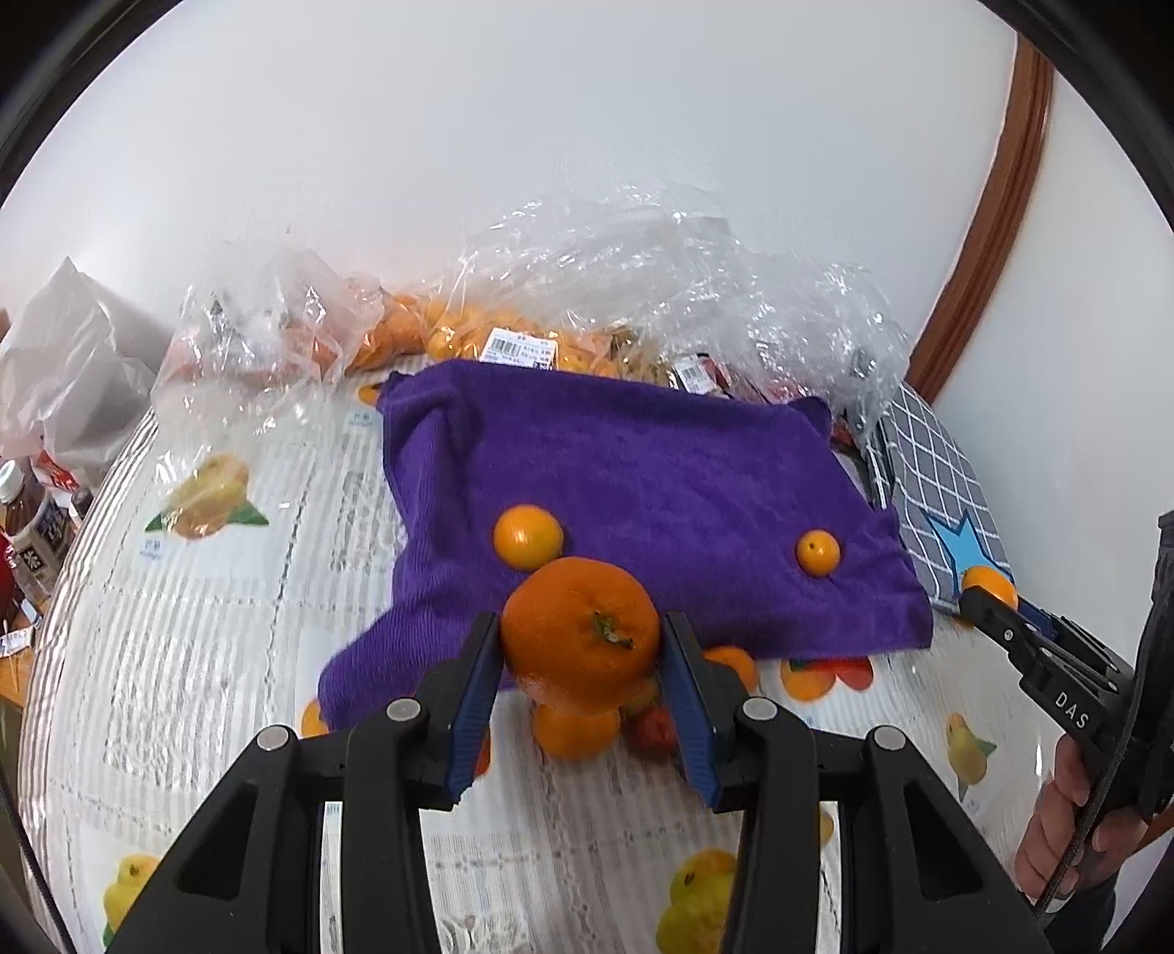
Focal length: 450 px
Across, is the large orange at (580, 627) bigger than 5 cm?
Answer:
No
Checking: how far is the purple towel at (698, 494) from the large orange at (580, 627)? Reply in plain English.
Answer:
About 23.4 cm, straight-line.
Report the depth value at the purple towel at (698, 494). Reply in plain English.
Answer:
Roughly 31.5 cm.
What is the depth value of the large orange at (580, 627)? Reply in plain English.
Answer:
That's 10.0 cm.
